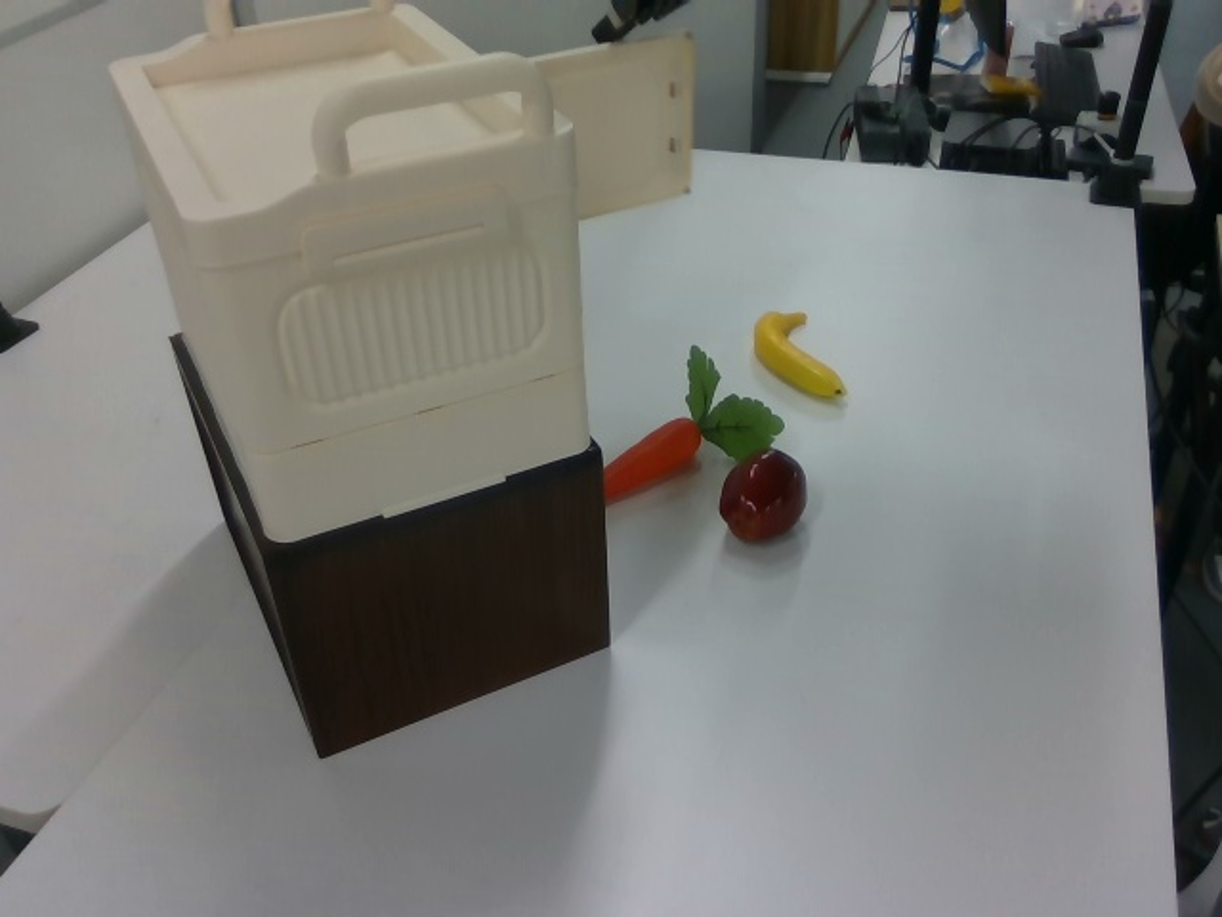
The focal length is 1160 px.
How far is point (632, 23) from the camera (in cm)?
104.2
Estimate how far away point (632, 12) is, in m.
1.014
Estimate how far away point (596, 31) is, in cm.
105.4
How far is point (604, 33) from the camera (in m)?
1.048
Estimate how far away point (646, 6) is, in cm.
101.5
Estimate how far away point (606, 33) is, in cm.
104.7
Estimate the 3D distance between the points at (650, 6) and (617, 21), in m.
0.038
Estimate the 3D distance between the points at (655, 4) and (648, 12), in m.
0.024
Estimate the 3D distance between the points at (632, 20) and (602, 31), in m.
0.034
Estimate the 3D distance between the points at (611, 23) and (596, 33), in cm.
2.4
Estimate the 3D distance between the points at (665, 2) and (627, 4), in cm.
4.9
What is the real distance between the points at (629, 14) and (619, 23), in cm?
2.5
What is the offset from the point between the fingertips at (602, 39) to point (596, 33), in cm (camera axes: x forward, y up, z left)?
-0.6, 0.3, 0.5
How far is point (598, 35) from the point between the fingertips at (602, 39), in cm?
1.3
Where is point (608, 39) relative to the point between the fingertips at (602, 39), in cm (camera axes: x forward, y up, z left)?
-1.1, -0.4, -0.5
